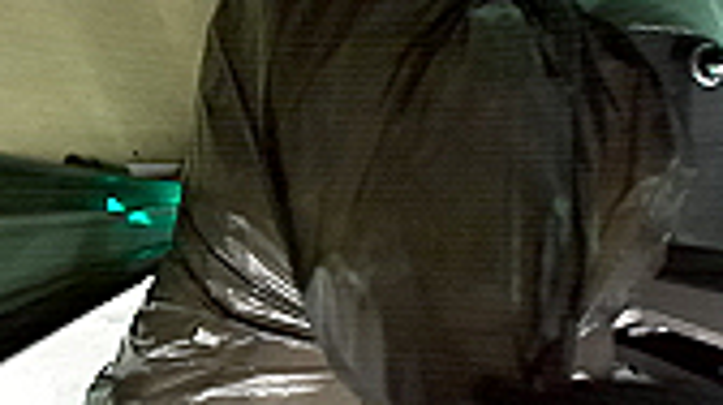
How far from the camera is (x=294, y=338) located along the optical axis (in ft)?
0.48

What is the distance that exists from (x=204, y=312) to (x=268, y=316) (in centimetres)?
2.8

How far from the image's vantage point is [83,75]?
2.349 feet

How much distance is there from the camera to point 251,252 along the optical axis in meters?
0.15

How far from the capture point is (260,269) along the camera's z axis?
0.487 ft

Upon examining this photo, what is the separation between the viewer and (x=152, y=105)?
29.28 inches

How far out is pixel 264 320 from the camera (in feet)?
0.49

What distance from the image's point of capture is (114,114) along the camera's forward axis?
2.392 feet

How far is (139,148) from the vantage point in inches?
29.29

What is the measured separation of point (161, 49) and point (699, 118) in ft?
2.85

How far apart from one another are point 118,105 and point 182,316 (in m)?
0.72

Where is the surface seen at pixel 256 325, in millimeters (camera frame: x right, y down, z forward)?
(-40, 47, 150)

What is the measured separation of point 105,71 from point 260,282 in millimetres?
770

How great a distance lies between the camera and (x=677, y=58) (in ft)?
1.66

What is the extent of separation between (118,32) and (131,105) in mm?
133

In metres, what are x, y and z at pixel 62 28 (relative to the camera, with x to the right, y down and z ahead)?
(-0.539, -0.315, 0.703)

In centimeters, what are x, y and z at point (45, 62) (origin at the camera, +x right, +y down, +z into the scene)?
(-57.0, -25.3, 70.2)
